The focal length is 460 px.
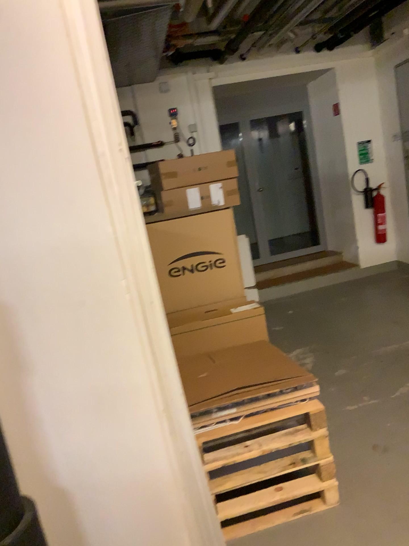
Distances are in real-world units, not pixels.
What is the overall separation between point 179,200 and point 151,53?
1.54m

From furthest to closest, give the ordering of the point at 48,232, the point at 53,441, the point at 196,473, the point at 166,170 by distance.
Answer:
the point at 166,170 > the point at 196,473 > the point at 53,441 > the point at 48,232

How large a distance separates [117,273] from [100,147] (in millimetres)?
276

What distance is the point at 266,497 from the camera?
2072 mm

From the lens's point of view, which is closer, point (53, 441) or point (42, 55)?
point (42, 55)

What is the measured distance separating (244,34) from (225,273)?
95.2 inches

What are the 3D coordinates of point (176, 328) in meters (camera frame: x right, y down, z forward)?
(-0.17, 0.39, 2.88)

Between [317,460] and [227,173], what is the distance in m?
2.35

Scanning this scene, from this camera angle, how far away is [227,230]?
3055mm

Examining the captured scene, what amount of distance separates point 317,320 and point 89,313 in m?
3.84

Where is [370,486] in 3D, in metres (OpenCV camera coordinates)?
(0.80, 1.04, 2.17)

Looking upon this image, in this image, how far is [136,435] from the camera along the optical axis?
3.60 ft

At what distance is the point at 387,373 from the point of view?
324 centimetres

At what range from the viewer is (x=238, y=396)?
193 cm

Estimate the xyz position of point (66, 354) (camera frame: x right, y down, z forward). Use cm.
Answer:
(-32, 20, 107)

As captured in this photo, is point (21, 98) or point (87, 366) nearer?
point (21, 98)

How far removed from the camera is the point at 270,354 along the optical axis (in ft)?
7.52

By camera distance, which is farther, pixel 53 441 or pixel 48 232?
pixel 53 441

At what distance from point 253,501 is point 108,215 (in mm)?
1647

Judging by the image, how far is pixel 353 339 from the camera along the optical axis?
156 inches

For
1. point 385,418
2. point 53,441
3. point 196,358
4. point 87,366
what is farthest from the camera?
point 385,418

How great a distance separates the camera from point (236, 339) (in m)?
2.73

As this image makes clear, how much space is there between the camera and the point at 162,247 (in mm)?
2980
